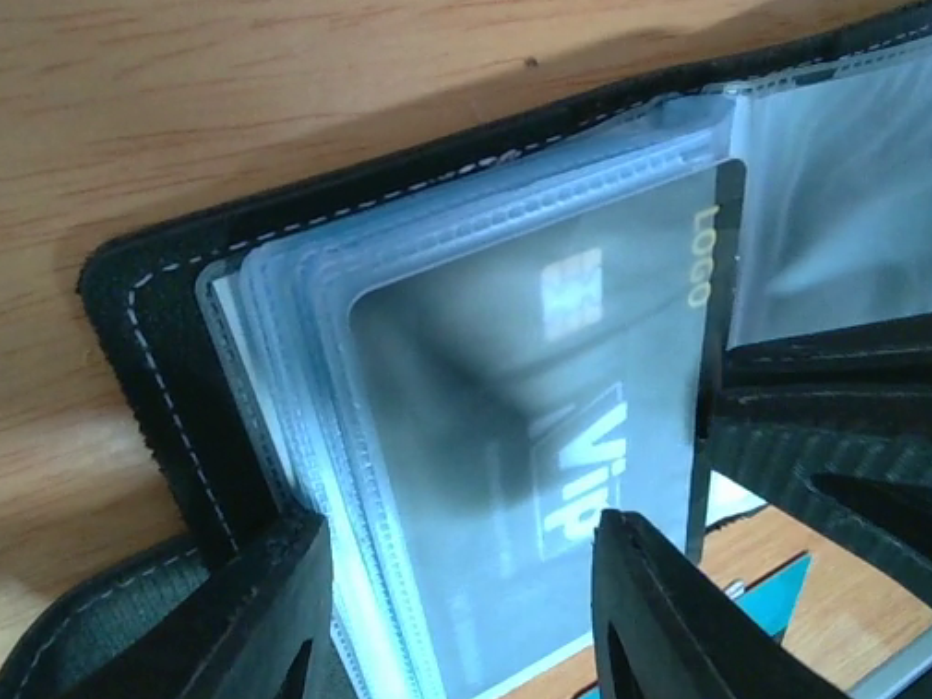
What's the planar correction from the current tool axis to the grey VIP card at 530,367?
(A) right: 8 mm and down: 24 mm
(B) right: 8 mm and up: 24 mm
B
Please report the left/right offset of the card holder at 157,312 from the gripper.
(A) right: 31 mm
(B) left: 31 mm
B
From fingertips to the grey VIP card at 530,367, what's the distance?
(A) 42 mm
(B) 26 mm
B
